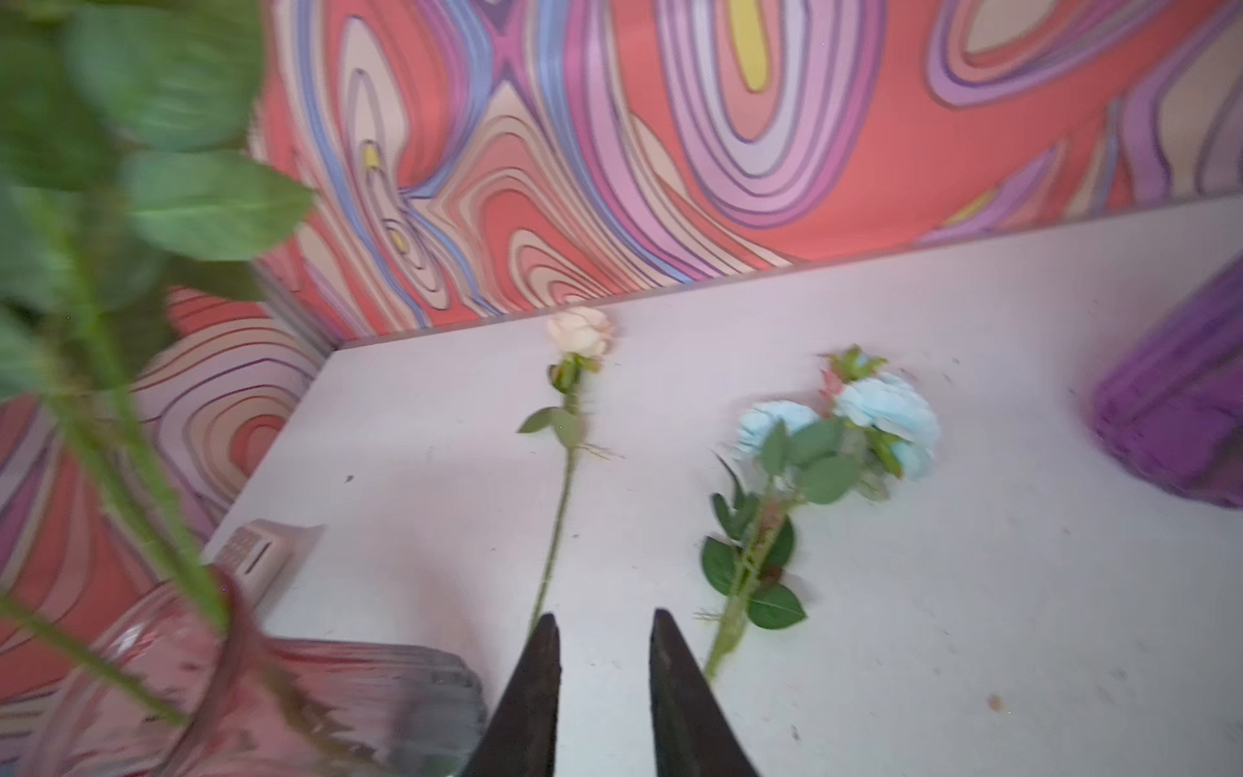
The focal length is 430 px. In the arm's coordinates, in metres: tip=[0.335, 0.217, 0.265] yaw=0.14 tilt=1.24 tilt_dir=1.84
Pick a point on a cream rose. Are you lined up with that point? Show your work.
Cream rose: at (580, 331)
Spot straight below the gripper: (730, 752)
Offset right in the image ≈ -0.084 m
Offset up in the image ≈ 0.344 m
Image right, in the arm's axes = (cos(yaw), sin(yaw)) = (cos(0.14), sin(0.14)) = (0.990, 0.140)
Image up, in the arm's axes = (-sin(yaw), cos(yaw)) = (-0.140, 0.990)
Move = offset right × image right + offset up × image up = -0.084 × (0.990, 0.140) + 0.344 × (-0.140, 0.990) = (-0.131, 0.329) m
Target = tip + move = (0.335, 0.217) + (-0.131, 0.329) = (0.204, 0.546) m
Length of the move = √((-0.131)² + 0.329²) = 0.354 m
Lined up (within 0.02 m)? 0.354 ≥ 0.02, so no
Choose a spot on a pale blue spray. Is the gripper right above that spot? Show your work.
Pale blue spray: at (874, 416)
Spot straight below the gripper: (730, 752)
Offset right in the image ≈ 0.141 m
Offset up in the image ≈ 0.162 m
Image right, in the arm's axes = (cos(yaw), sin(yaw)) = (cos(0.14), sin(0.14)) = (0.990, 0.140)
Image up, in the arm's axes = (-sin(yaw), cos(yaw)) = (-0.140, 0.990)
Move = offset right × image right + offset up × image up = 0.141 × (0.990, 0.140) + 0.162 × (-0.140, 0.990) = (0.117, 0.180) m
Target = tip + move = (0.335, 0.217) + (0.117, 0.180) = (0.452, 0.397) m
Length of the move = √(0.117² + 0.180²) = 0.215 m
Lined up (within 0.02 m)? 0.215 ≥ 0.02, so no
